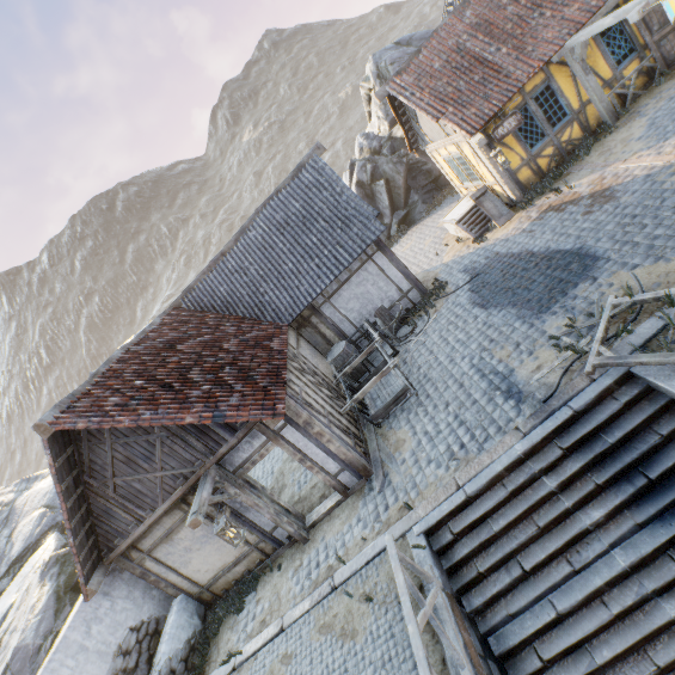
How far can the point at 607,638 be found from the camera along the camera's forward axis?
5438 mm

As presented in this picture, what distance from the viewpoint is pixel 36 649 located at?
9.63 metres

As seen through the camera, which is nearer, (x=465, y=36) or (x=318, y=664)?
(x=318, y=664)

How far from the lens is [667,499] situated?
553 centimetres

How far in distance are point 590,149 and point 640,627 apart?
1231cm

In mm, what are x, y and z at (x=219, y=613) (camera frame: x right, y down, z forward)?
(-2867, 6627, 9286)

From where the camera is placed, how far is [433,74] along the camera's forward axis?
12.4m

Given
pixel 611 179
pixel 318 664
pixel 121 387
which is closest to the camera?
pixel 318 664

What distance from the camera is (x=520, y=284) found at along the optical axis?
32.3ft

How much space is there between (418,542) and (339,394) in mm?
5141

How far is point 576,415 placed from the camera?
21.0 ft

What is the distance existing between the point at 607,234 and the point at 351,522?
856 centimetres

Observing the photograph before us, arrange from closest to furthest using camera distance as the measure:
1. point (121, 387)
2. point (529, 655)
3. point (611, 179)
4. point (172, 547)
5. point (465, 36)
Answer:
point (529, 655) → point (121, 387) → point (172, 547) → point (611, 179) → point (465, 36)

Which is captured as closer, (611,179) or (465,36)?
(611,179)

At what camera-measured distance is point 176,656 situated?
28.1 feet

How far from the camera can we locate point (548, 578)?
19.4 ft

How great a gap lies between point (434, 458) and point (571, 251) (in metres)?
5.93

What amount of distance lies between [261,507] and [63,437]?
13.8 ft

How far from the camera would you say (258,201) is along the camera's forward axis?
71.9 m

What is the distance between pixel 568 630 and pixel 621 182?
9.78 meters

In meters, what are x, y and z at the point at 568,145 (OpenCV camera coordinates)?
(7.35, -6.18, 12.32)

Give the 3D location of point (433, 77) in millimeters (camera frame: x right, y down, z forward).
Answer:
(3085, -8487, 12325)

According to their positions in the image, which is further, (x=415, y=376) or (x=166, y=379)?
(x=415, y=376)
